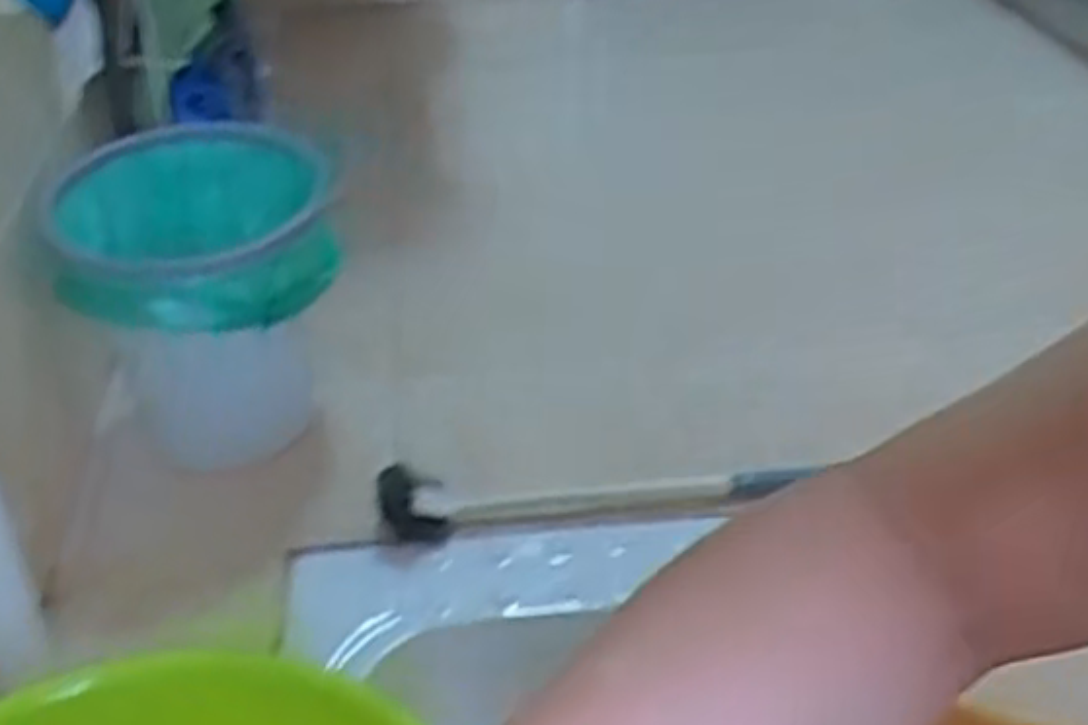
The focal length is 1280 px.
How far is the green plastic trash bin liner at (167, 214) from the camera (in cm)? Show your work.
Edges: (32, 227), (333, 227)
True span ≈ 28.0 cm
Span in pixels = 333 - 32 = 301 px
Distance from the camera = focal length * true span / span in pixels = 1280 * 28.0 / 301 = 119.1 cm
